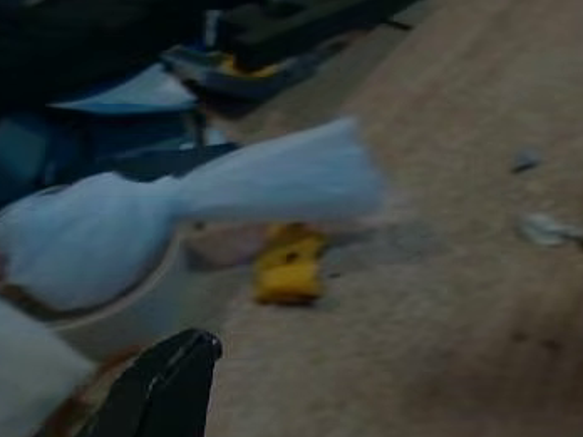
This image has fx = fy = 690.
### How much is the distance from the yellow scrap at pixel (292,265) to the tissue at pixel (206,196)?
Best guess: 4.3 centimetres.

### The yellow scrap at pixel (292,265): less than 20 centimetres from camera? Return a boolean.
false

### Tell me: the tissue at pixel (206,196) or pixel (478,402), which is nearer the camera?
That would be pixel (478,402).

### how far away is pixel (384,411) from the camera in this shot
It's 22.5 centimetres away.

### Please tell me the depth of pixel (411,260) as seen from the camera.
27.8 centimetres or so.

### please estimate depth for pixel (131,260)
Somewhere near 25.6 centimetres.

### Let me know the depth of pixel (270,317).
26.0 centimetres.

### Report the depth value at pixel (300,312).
I'd say 26.1 centimetres.

